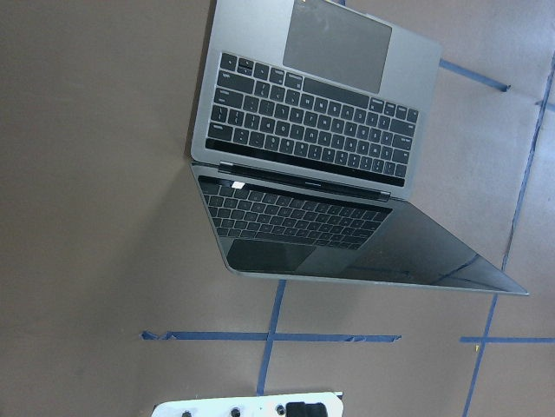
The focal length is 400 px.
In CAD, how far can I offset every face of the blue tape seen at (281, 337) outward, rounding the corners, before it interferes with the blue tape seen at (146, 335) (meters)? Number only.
0.013
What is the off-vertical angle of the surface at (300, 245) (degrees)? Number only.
15
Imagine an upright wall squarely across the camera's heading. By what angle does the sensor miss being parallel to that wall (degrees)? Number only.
65
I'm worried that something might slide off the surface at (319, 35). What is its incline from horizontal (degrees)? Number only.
1
